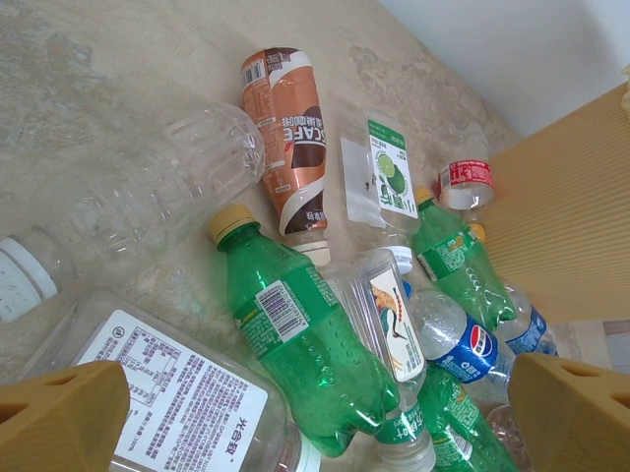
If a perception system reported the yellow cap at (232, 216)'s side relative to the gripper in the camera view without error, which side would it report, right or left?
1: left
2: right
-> 1: left
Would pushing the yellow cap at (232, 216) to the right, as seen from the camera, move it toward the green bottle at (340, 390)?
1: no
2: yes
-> 2: yes
